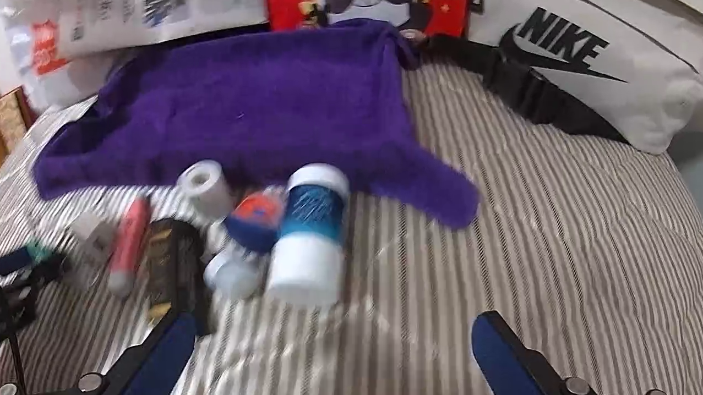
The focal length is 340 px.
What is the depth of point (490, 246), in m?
0.19
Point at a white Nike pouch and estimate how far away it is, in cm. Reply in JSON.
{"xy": [591, 34], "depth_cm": 20.9}
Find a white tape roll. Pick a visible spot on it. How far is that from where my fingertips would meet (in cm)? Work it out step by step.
Where the fingertips would meet: at (336, 311), depth ≈ 12.9 cm
White tape roll: at (203, 183), depth ≈ 21.5 cm
Ahead = object depth − fingertip depth = 21.5 − 12.9 = 8.6 cm
Right of the fingertips ≈ -8.8 cm
Down from the fingertips ≈ -5.9 cm
Straight-line distance = √(ahead² + right² + down²) = √(8.6² + (-8.8)² + (-5.9)²) = 13.6 cm
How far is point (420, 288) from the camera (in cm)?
18.1
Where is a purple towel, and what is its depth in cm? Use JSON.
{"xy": [267, 106], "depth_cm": 29.5}
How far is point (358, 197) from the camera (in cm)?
22.3
